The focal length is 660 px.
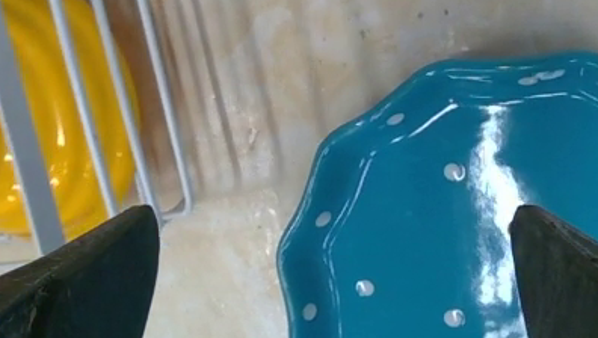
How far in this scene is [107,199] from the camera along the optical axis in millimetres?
265

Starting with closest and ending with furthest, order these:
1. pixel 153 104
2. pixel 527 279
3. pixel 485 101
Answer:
pixel 527 279
pixel 485 101
pixel 153 104

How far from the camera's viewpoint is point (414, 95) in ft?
0.77

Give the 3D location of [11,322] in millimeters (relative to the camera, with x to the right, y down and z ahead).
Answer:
(-36, 19, 87)

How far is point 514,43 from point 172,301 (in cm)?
20.7

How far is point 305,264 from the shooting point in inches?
10.84

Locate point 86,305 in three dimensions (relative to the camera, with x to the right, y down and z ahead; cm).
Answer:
(-3.4, 2.2, 11.0)

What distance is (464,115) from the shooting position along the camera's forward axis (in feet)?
0.78

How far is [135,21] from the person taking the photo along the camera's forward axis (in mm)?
307

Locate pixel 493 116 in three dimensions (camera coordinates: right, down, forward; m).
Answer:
(0.072, -0.019, 0.234)

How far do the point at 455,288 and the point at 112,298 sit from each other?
172 mm

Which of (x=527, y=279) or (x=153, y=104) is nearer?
(x=527, y=279)

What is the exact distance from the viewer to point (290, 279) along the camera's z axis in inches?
10.77

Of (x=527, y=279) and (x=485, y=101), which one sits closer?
(x=527, y=279)

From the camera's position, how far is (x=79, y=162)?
0.865 ft

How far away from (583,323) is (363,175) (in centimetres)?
16.2

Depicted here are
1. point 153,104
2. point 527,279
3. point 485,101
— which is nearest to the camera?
point 527,279

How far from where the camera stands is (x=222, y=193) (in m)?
0.31

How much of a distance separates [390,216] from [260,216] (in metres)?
0.07

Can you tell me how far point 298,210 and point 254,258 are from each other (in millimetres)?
55

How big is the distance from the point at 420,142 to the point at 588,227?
0.07m

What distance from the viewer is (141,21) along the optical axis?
0.30m
